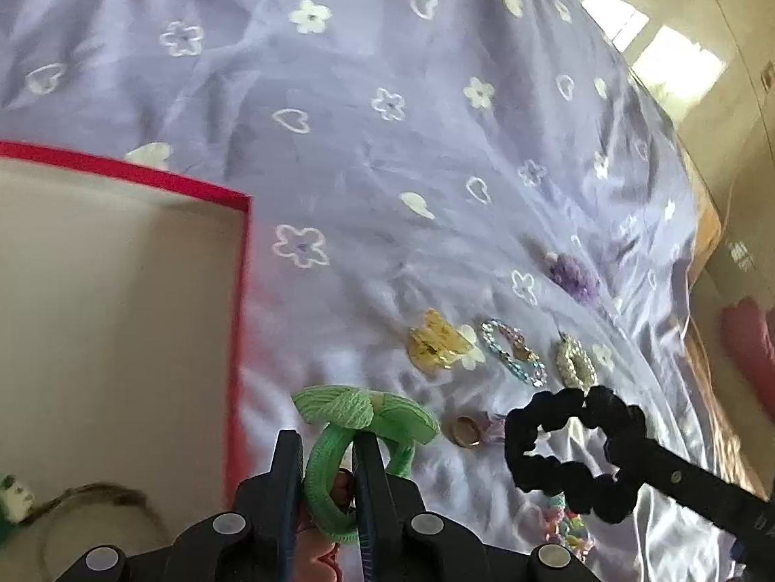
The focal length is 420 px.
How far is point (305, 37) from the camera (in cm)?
36.4
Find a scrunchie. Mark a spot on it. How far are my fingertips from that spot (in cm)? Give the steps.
Where the fingertips would meet: pixel (324, 448), depth: about 13.1 cm
Scrunchie: pixel (399, 420), depth: about 11.7 cm
Ahead = object depth - fingertip depth = 11.7 - 13.1 = -1.4 cm
Right of the fingertips: about 2.1 cm
Down from the fingertips: about -1.2 cm
Straight-line distance = sqrt(ahead^2 + right^2 + down^2) = sqrt((-1.4)^2 + 2.1^2 + (-1.2)^2) = 2.8 cm
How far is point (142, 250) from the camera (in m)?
0.241
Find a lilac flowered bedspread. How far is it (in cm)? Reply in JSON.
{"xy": [425, 120], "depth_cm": 45.3}
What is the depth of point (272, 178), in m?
0.324
